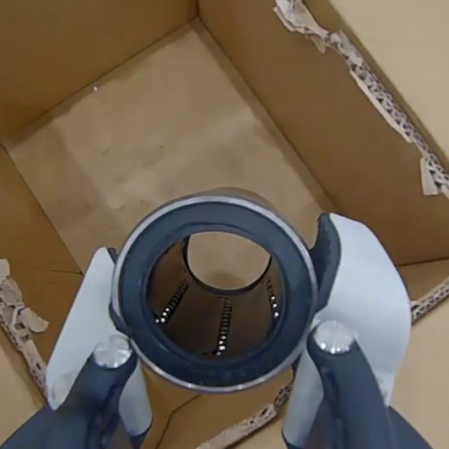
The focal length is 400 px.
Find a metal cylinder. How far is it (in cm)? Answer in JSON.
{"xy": [229, 339], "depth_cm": 10.4}
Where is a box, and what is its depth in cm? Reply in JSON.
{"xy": [94, 24], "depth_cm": 30.7}
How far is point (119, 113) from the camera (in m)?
0.364
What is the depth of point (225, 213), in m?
0.094
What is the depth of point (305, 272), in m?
0.092
